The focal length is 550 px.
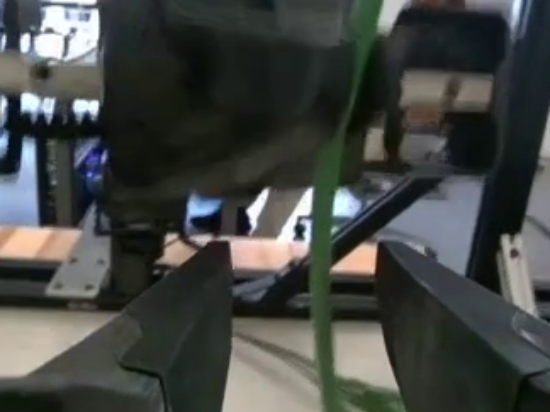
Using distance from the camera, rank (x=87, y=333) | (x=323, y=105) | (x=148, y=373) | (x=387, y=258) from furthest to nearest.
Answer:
(x=87, y=333), (x=323, y=105), (x=387, y=258), (x=148, y=373)

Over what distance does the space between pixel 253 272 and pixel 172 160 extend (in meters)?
0.48

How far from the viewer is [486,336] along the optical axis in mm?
69

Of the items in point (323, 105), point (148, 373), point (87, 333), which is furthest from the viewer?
point (87, 333)

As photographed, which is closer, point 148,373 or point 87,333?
point 148,373

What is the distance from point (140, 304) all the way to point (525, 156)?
1.707 ft

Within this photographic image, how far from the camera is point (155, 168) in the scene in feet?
0.46

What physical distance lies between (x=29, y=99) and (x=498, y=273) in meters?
0.53

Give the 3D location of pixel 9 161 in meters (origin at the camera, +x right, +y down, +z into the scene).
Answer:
(-0.075, -0.013, 0.152)

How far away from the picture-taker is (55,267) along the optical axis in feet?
1.95

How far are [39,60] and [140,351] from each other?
10.6cm

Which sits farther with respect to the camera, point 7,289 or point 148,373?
point 7,289

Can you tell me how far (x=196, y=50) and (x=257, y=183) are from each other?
0.114ft

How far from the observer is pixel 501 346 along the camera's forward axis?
0.219ft

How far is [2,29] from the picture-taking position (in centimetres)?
14.3

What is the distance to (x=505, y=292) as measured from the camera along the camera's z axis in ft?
1.83

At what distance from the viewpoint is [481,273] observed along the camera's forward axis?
58.3cm

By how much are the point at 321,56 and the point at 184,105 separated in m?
0.04

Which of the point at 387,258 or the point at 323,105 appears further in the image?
the point at 323,105

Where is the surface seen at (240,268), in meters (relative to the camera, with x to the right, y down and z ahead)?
(-0.040, 0.070, 0.626)

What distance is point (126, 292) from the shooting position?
1.816 ft

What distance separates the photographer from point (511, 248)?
1.835 ft

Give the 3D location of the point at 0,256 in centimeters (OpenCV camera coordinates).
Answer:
(-31.0, 5.7, 61.2)
